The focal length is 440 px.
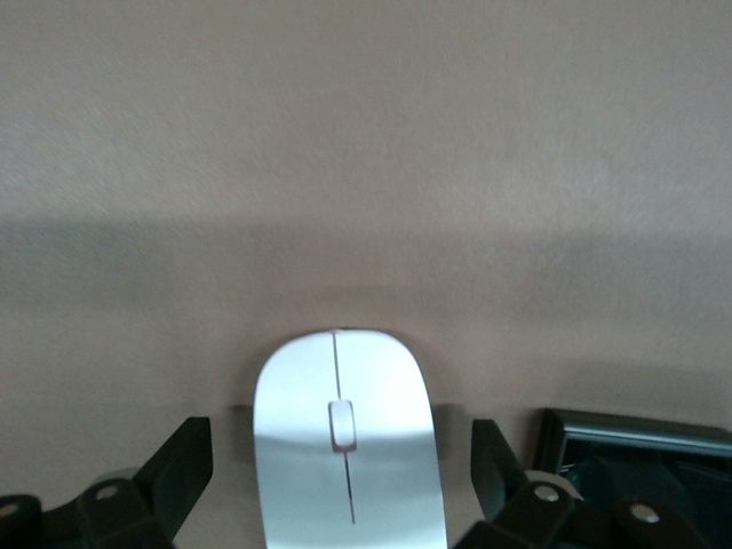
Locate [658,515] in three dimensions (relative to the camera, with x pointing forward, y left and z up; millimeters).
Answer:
(95, -63, -51)

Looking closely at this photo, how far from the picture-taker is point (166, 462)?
0.122m

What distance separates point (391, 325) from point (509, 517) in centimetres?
6.9

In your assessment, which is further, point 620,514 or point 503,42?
point 503,42

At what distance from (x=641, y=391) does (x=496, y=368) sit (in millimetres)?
52

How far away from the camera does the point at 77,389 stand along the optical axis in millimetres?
150

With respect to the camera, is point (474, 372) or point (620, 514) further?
point (474, 372)

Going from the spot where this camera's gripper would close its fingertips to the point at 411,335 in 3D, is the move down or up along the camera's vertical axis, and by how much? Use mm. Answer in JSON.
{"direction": "up", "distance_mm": 43}

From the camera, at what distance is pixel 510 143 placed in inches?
5.63

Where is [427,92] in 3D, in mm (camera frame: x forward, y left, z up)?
(141, -18, 60)

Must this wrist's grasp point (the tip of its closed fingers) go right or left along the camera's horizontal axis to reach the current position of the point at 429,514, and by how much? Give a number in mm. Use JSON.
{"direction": "right", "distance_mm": 29}

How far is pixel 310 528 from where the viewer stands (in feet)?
0.438

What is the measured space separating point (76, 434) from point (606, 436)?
0.179 m

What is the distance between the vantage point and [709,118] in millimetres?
143

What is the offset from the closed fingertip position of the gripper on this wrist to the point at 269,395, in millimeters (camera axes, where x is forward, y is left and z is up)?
(-28, 21, 27)

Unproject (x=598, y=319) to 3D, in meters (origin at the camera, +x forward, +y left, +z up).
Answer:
(0.150, -0.078, -0.014)

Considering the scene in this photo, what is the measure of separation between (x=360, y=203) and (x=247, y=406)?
0.079 m

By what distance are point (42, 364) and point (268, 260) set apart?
0.278ft

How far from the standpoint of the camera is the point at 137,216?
144 millimetres

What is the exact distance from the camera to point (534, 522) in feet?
0.315

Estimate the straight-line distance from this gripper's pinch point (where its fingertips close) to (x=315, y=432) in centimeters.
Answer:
3.5

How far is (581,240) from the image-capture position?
0.147 meters

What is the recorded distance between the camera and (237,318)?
14.8 cm
